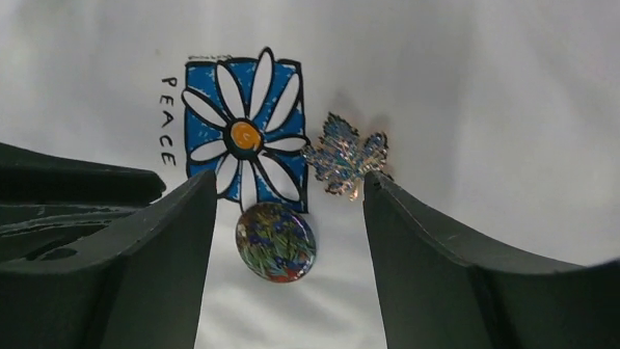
With respect to the gripper tips, the lateral displacement of the glittery leaf-shaped pin at <344, 158> is 2.5 cm right.
The side of the gripper that the garment at <446, 12> is on is the right.
Looking down the gripper's axis, the fingertips are behind the glittery leaf-shaped pin at <344, 158> by 2.7 cm.
The garment at <446, 12> lies ahead of the gripper tips, along the gripper axis, by 5.8 cm.
